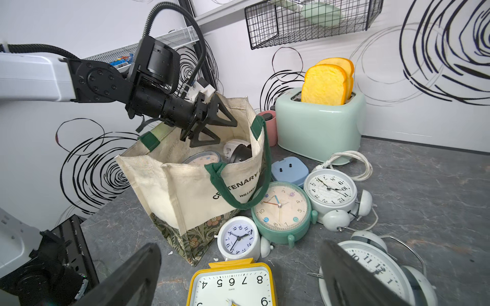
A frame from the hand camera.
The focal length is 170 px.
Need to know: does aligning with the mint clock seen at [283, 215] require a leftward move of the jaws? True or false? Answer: False
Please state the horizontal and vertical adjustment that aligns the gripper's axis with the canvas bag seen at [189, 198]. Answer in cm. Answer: Left: 9.1cm; down: 11.6cm
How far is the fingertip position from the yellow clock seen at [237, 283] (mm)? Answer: Roughly 257mm
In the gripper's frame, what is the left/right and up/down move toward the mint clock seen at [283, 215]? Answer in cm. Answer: Right: 8.7cm; down: 17.7cm
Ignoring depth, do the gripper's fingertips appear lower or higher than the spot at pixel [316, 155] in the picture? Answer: Lower
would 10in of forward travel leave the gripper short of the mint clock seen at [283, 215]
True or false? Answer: False
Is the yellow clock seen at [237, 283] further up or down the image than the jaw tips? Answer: Down
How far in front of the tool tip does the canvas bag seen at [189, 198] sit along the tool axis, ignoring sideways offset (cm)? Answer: Roughly 17.5cm
